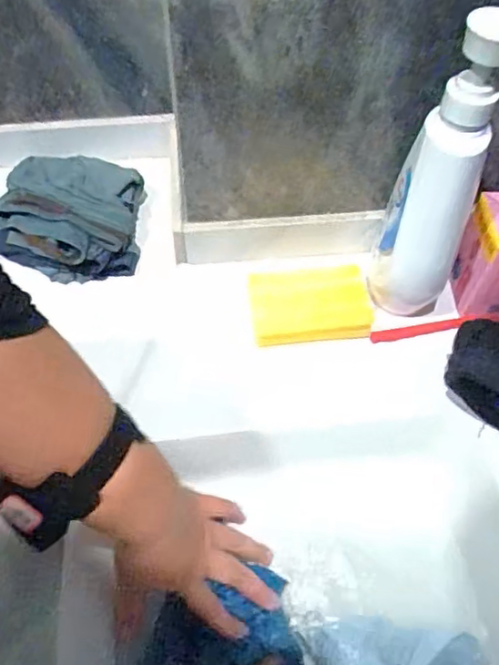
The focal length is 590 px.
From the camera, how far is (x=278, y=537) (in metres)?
0.523

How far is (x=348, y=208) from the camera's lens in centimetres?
56.1

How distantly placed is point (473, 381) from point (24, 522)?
1.202 ft

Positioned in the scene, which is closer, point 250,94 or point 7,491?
point 7,491

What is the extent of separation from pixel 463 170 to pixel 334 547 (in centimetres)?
32.8

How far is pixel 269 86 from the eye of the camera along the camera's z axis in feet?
1.513

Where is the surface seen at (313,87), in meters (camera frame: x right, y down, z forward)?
(0.050, -0.191, 0.466)

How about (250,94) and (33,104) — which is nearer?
(250,94)

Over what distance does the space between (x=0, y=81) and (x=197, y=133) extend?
0.256 m

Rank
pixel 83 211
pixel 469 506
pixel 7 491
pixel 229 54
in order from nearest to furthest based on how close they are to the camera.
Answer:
pixel 7 491 < pixel 229 54 < pixel 469 506 < pixel 83 211

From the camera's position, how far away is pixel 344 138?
510 mm

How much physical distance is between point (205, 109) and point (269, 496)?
1.092ft

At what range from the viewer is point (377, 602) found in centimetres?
49.8

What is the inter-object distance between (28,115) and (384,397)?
0.468 m

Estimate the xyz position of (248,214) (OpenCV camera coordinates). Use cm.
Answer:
(-0.1, -11.1, 55.8)

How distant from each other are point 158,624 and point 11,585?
0.366 ft

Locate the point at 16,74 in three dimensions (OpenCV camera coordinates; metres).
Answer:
(-0.235, -0.260, 0.599)

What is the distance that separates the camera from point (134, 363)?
514mm

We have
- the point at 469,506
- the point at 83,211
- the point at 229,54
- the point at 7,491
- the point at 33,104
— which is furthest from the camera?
the point at 33,104

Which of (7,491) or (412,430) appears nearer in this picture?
(7,491)

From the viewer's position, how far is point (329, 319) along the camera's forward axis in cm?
52.7

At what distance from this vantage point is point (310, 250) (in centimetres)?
59.0
